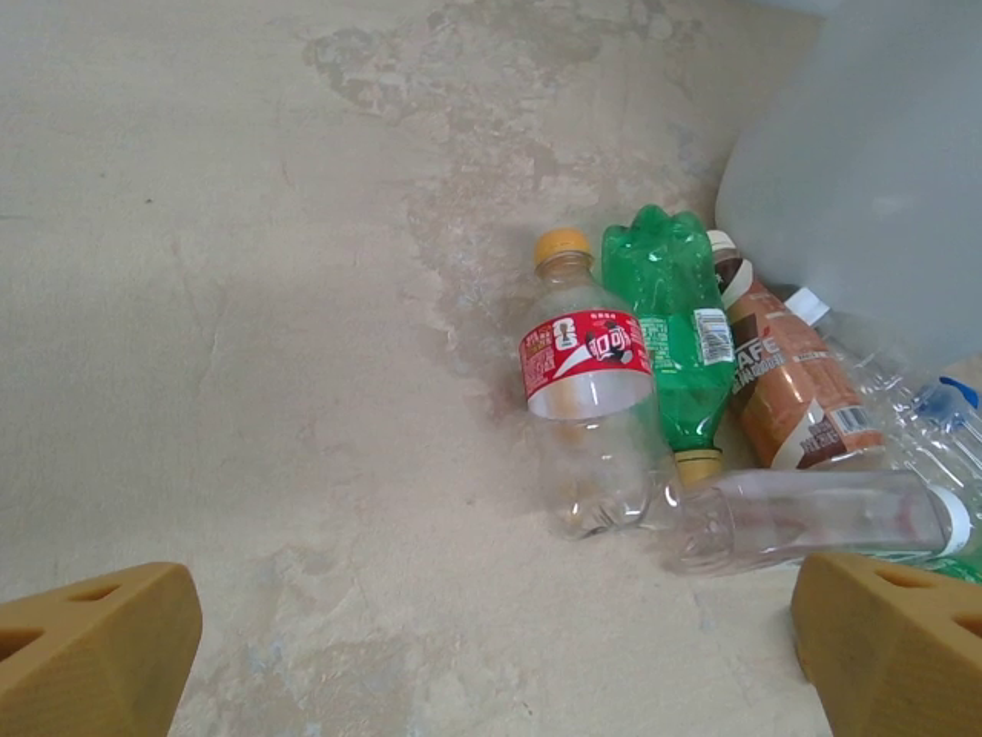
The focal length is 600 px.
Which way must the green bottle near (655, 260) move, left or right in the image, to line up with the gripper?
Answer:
left
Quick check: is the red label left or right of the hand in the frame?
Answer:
right
